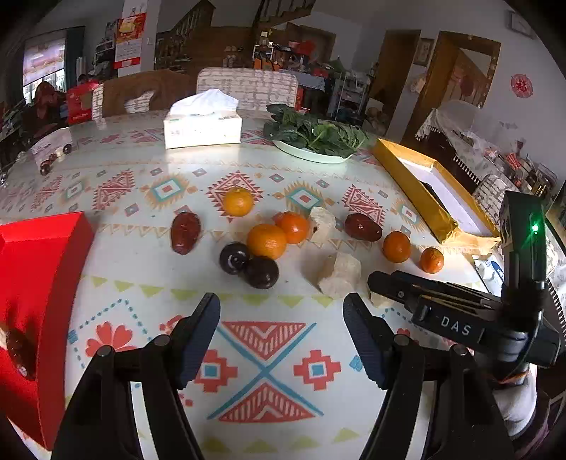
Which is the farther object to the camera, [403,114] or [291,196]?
[403,114]

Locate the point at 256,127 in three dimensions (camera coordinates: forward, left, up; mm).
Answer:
(463, 60, 262)

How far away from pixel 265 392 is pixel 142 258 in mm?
162

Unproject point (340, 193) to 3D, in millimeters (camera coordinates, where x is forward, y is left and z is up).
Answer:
(316, -88, 69)

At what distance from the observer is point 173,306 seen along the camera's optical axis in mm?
157

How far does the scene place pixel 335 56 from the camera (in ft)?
10.585

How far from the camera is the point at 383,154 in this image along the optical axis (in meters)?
0.434

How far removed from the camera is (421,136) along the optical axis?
1.438m

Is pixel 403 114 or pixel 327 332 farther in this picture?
pixel 403 114

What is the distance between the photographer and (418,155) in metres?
0.489

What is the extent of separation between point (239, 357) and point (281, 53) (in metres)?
3.187

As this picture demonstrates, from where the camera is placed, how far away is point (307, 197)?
0.293 meters

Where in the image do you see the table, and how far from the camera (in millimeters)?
(276,357), 146 millimeters

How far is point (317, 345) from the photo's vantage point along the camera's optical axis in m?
0.158

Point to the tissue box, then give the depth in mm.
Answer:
(202, 128), 325 mm

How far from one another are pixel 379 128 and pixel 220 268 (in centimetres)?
353.1

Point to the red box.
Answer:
[39,283]

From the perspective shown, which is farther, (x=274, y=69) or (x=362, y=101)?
(x=362, y=101)

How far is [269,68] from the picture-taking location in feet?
6.470

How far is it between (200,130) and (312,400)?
39.9 centimetres
